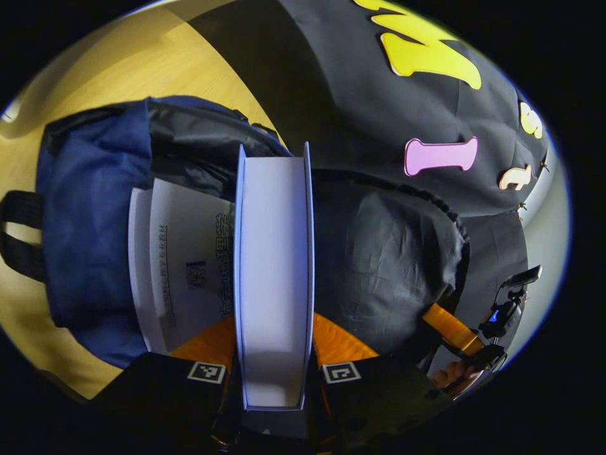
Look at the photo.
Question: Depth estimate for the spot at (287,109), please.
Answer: From the lens, the spot at (287,109) is about 41.4 centimetres away.

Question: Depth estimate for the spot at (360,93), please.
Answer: From the lens, the spot at (360,93) is about 34.9 centimetres away.

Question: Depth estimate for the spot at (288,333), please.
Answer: From the lens, the spot at (288,333) is about 9.4 centimetres away.

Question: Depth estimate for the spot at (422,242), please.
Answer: From the lens, the spot at (422,242) is about 20.0 centimetres away.

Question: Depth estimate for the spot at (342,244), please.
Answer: From the lens, the spot at (342,244) is about 18.8 centimetres away.

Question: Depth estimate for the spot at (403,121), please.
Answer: From the lens, the spot at (403,121) is about 38.8 centimetres away.

